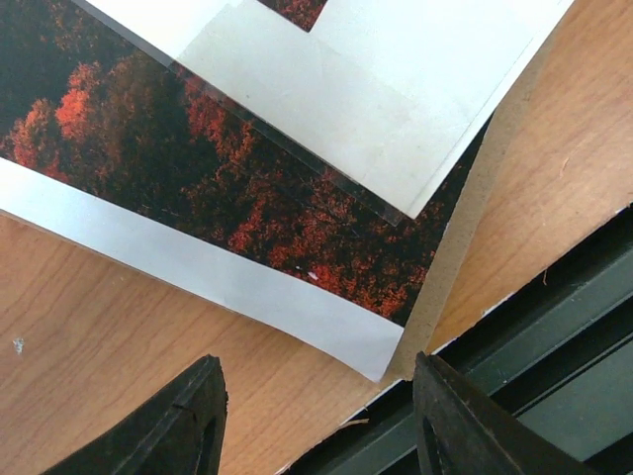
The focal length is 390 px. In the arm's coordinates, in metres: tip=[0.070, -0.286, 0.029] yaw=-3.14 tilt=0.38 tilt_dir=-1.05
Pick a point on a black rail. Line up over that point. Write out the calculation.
Black rail: at (554, 327)
Spot straight below the gripper: (330, 351)
Offset right in the picture ≈ 0.059 m
Offset up in the picture ≈ 0.011 m
Picture right, in the arm's axes = (cos(yaw), sin(yaw)) = (cos(-3.14), sin(-3.14)) = (-1.000, -0.002)
Picture up, in the arm's axes = (-sin(yaw), cos(yaw)) = (0.002, -1.000)
Move = offset right × picture right + offset up × picture up = 0.059 × (-1.000, -0.002) + 0.011 × (0.002, -1.000) = (-0.059, -0.011) m
New position = tip + move = (0.070, -0.286) + (-0.059, -0.011) = (0.011, -0.297) m
Distance to move = √((-0.059)² + (-0.011)²) = 0.060 m
Already lined up (within 0.02 m)? 0.060 ≥ 0.02, so no
